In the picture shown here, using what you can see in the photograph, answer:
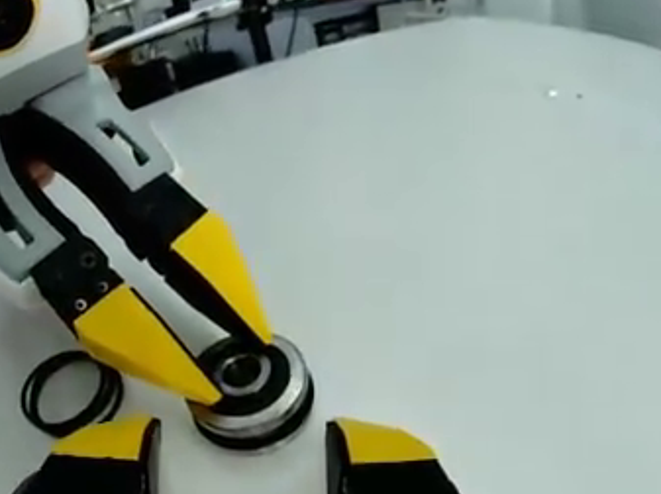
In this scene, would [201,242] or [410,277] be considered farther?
[410,277]

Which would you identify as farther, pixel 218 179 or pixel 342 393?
pixel 218 179

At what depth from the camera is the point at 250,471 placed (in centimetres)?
11.8

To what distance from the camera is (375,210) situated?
23.0cm

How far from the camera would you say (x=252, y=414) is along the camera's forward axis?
0.385 ft

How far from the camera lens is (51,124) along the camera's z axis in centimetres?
11.6

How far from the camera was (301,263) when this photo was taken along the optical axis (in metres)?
0.20

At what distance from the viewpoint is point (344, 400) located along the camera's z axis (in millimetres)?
139

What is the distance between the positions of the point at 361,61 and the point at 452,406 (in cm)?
50.8

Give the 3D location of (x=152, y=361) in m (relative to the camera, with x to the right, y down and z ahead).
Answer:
(-0.050, 0.034, 0.108)

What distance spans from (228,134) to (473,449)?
1.053 feet

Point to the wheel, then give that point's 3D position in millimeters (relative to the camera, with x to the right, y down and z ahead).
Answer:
[257,389], at (-21, 44, 122)

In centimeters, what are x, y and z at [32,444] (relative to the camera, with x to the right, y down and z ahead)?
(-11.1, 8.3, 11.9)

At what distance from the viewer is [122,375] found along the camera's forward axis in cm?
14.9

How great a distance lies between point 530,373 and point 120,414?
0.503 feet

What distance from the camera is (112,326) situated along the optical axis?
10.5 centimetres
